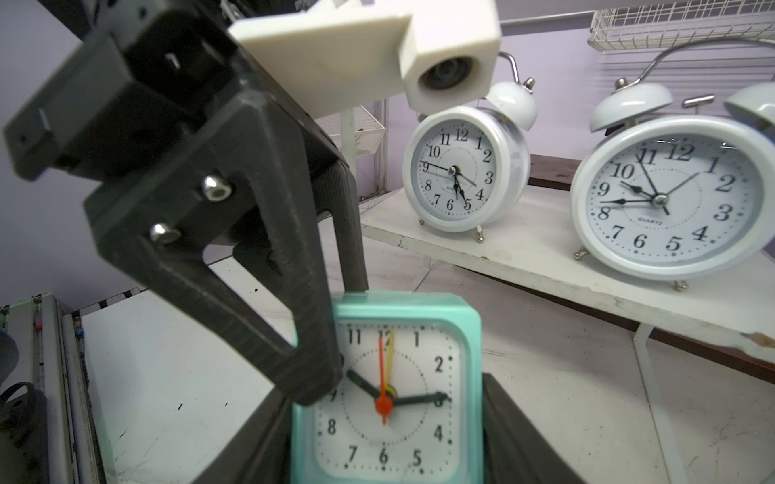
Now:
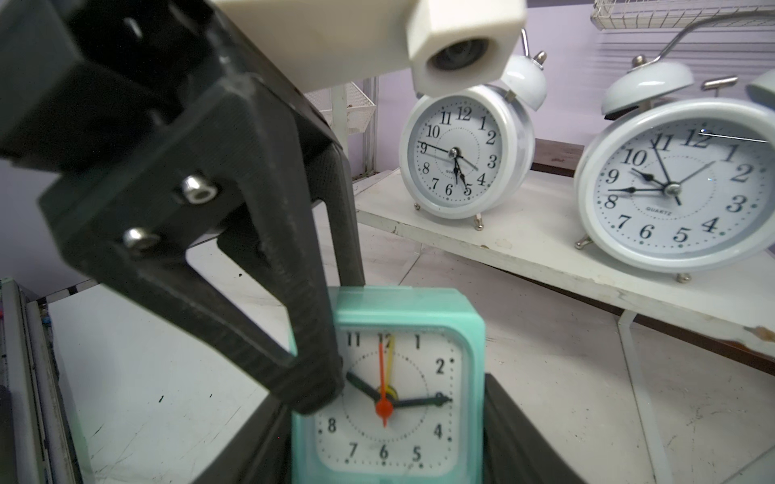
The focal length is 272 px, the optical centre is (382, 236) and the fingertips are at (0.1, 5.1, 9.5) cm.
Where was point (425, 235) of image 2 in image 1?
[428, 248]
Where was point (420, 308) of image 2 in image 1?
[418, 303]
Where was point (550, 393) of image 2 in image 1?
[562, 409]
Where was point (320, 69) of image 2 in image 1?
[327, 96]
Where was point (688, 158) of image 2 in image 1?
[673, 171]
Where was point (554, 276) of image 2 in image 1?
[551, 285]
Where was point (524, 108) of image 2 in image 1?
[517, 128]
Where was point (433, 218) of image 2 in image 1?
[436, 232]
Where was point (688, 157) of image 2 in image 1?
[672, 170]
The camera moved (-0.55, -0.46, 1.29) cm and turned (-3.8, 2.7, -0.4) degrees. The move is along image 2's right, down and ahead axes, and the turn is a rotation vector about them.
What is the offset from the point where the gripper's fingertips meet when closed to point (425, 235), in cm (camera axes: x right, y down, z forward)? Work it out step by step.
Same point in image 1: (428, 248)
Lens distortion: small
Corrected for the turn = (428, 248) rotated by (3.8, -2.7, 0.4) degrees = (415, 230)
Parallax in x = 415 − 425 = -10 px
Pixels from centre = 415 − 382 = 33 px
Depth = (focal length × move right − pixels from centre × move ahead) ÷ parallax = (272 × (-0.55) − 33 × 1.29) ÷ (-10) = (-149.6 − 42.57) ÷ (-10) = -192.17 ÷ (-10) = 19.2 cm
Right of the camera = (x − centre x) × depth ÷ focal length = (425 − 382) × 19.2 ÷ 272 = 3.0 cm
Down from the camera = (y − centre y) × depth ÷ focal length = (235 − 236) × 19.2 ÷ 272 = -0.1 cm
Offset = (right, down, depth) − fingertips = (3.0, -0.1, 19.2) − (0.1, 5.1, 9.5) = (2.9, -5.2, 9.7) cm
If I closed now, would that point be between the fingertips? no
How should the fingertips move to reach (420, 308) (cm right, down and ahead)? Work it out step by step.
Same point in image 1: (418, 303)
Lens distortion: small
Corrected for the turn = (418, 303) rotated by (3.8, -2.7, 0.4) degrees = (404, 284)
Parallax in y = 284 − 308 = -24 px
Pixels from centre = 284 − 236 = 48 px
Depth = (focal length × move down − pixels from centre × move ahead) ÷ parallax = (272 × (-0.46) − 48 × 1.29) ÷ (-24) = (-125.12 − 61.92) ÷ (-24) = -187.04 ÷ (-24) = 7.8 cm
Right of the camera ≈ 1.1 cm
Down from the camera ≈ 1.9 cm
Offset = (right, down, depth) − fingertips = (1.1, 1.9, 7.8) − (0.1, 5.1, 9.5) = (1.0, -3.2, -1.7) cm
If I closed now, would that point be between the fingertips? no
